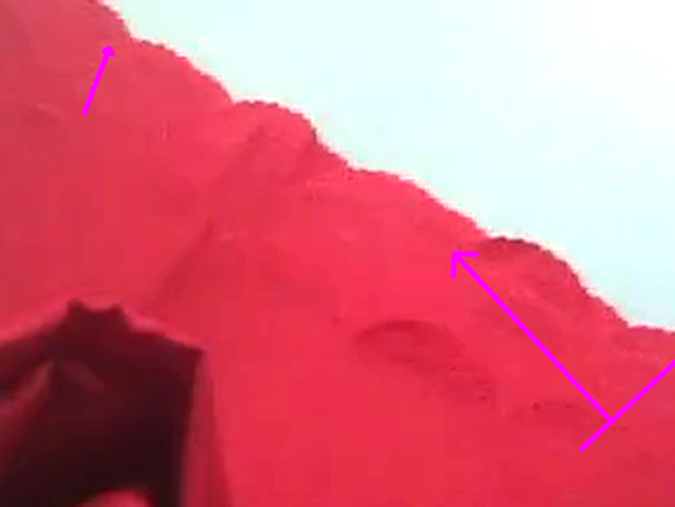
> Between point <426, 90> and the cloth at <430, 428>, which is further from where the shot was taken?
point <426, 90>
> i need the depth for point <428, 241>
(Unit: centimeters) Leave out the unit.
25.7
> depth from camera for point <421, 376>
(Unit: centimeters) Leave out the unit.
24.3
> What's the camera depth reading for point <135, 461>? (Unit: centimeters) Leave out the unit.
23.3
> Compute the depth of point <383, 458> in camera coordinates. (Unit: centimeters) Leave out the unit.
23.5
